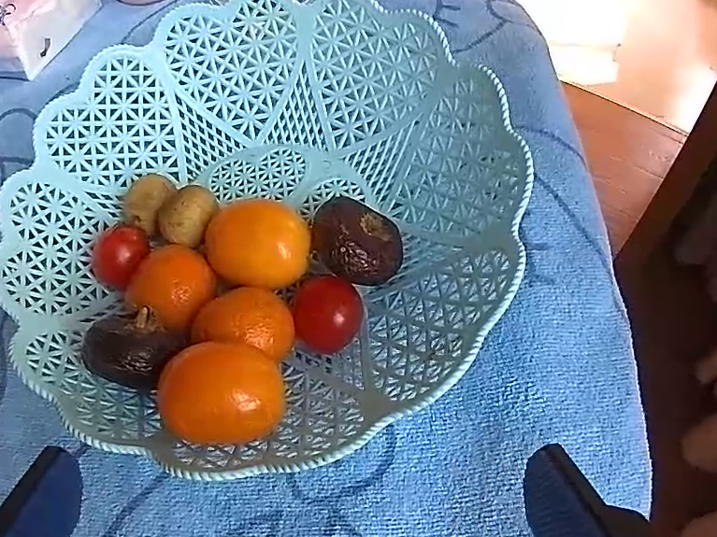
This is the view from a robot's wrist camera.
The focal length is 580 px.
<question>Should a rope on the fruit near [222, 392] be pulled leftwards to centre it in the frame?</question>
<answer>No</answer>
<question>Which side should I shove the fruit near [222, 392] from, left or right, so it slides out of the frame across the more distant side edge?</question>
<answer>Left</answer>
